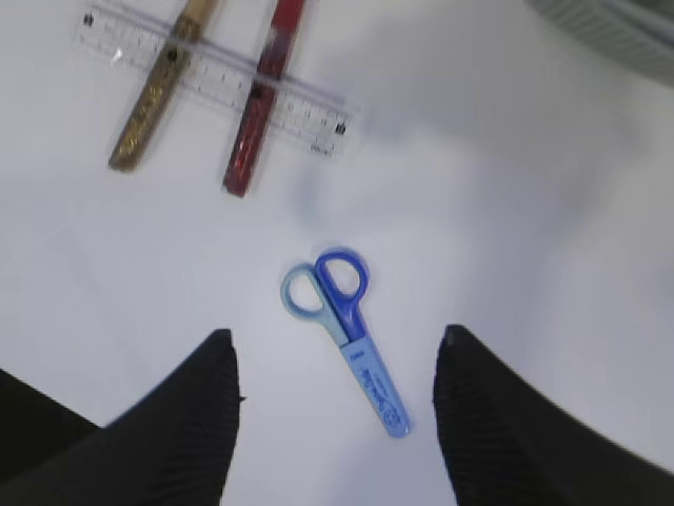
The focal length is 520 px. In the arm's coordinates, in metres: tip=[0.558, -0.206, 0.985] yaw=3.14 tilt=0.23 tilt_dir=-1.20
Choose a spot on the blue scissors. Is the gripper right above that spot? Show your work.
Blue scissors: at (340, 316)
Going straight down, the gripper lands at: (355, 210)
Offset right in the picture ≈ -0.008 m
Offset up in the picture ≈ -0.062 m
Picture right, in the arm's axes = (cos(yaw), sin(yaw)) = (cos(3.14), sin(3.14)) = (-1.000, 0.002)
Picture up, in the arm's axes = (-sin(yaw), cos(yaw)) = (-0.002, -1.000)
Move = offset right * picture right + offset up * picture up = -0.008 * (-1.000, 0.002) + (-0.062) * (-0.002, -1.000) = (0.008, 0.062) m
Target = tip + move = (0.558, -0.206) + (0.008, 0.062) = (0.566, -0.144) m
Distance to move = sqrt(0.008^2 + 0.062^2) = 0.063 m
Lined up (within 0.02 m)? 0.063 >= 0.02, so no
